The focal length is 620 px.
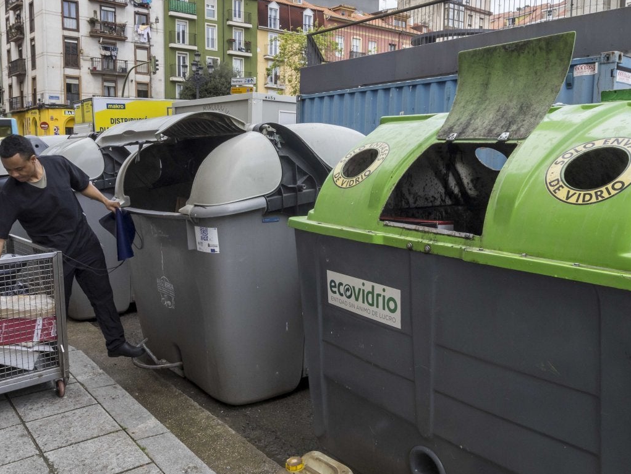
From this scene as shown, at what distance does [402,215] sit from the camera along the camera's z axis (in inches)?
107

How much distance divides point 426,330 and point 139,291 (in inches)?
105

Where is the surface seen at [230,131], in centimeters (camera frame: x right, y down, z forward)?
(-55, -68, 399)

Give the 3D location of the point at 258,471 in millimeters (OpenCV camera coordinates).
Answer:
(-278, 1134, 3030)

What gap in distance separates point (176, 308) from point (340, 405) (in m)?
1.58

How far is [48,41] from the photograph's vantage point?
4364 cm

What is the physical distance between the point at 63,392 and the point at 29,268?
2.55ft

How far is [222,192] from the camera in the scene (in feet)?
11.2

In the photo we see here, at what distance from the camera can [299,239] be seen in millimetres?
2762

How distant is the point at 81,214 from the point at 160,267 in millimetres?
670

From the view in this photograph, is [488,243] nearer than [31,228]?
Yes

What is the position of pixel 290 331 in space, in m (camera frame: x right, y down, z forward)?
(-0.16, 0.57, 3.77)

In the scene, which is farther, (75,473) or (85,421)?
(85,421)

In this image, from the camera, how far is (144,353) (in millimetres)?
4275

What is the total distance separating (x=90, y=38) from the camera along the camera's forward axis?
45774 millimetres

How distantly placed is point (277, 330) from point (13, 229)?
3.36 m

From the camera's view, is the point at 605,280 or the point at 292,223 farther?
the point at 292,223

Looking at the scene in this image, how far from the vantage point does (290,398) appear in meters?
3.95

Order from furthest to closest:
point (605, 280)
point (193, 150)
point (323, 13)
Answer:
point (323, 13), point (193, 150), point (605, 280)

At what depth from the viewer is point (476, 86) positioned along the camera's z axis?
2.51 m

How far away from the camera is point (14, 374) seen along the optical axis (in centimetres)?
359

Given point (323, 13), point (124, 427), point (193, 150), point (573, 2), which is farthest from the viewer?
point (323, 13)

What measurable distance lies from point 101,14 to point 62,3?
2.93m
